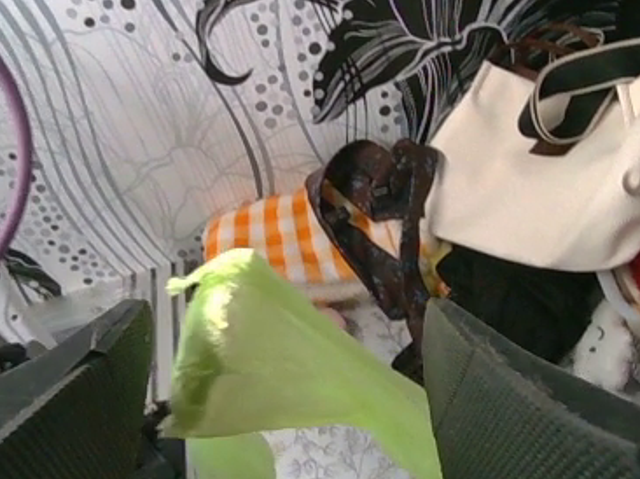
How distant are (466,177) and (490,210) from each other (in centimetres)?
5.3

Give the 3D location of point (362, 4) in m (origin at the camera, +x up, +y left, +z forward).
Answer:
(0.258, -0.046, 0.744)

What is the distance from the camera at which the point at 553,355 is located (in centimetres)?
71.9

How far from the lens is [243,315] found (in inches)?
5.57

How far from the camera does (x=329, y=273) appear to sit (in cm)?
81.9

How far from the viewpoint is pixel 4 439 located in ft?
0.245

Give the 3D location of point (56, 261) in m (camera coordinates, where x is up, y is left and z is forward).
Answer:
(-0.031, 0.371, 0.940)

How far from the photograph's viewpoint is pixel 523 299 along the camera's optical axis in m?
0.715

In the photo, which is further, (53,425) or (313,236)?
(313,236)

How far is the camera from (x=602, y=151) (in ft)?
2.218

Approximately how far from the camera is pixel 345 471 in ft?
2.286

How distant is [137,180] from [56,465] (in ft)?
2.643

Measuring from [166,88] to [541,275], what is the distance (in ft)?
1.508

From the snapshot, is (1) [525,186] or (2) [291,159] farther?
(2) [291,159]

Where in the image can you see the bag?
(284, 374)

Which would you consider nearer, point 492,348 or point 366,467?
point 492,348

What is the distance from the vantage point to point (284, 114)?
2.735 feet

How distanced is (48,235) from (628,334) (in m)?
0.713
